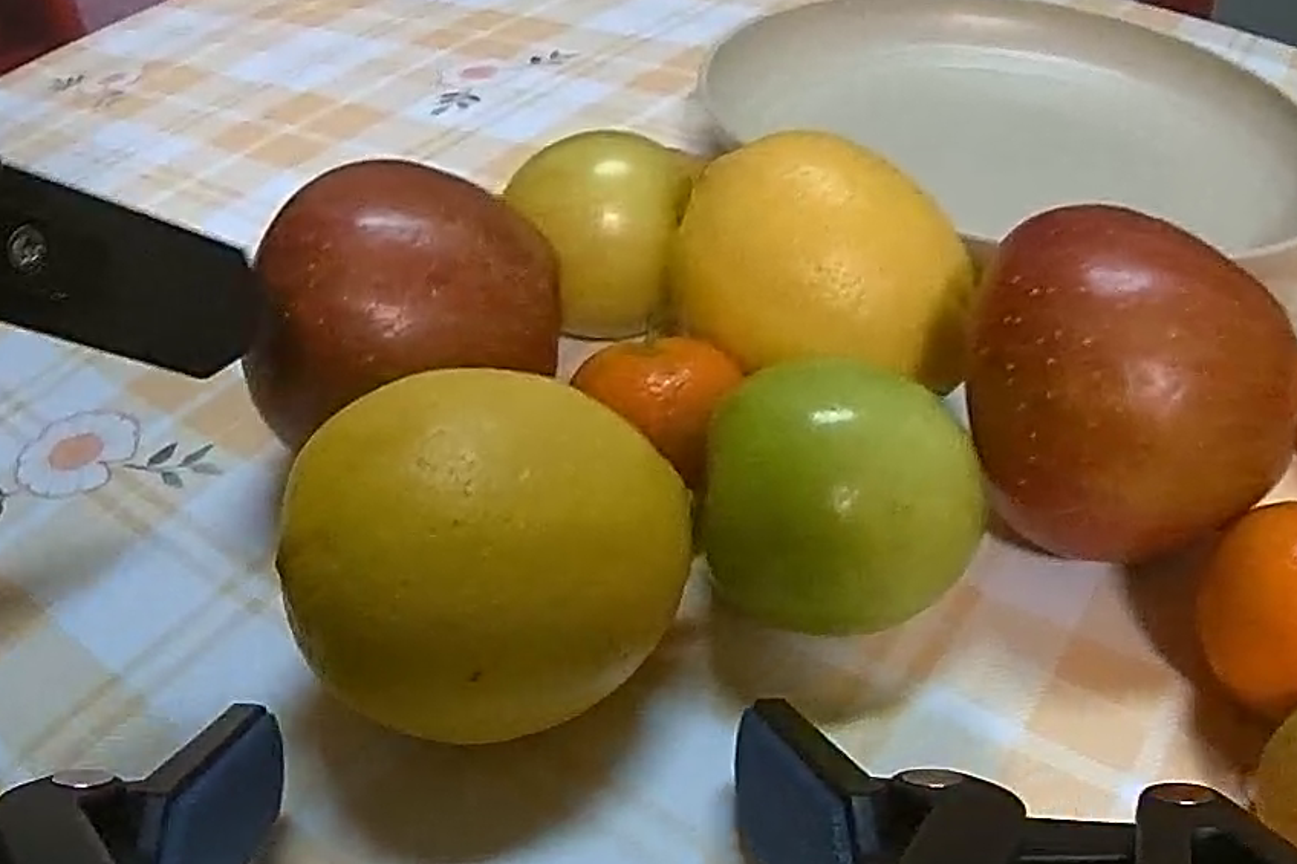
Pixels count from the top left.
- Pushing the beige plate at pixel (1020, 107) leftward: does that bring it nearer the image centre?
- Yes.
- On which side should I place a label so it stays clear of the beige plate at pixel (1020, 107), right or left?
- Left.
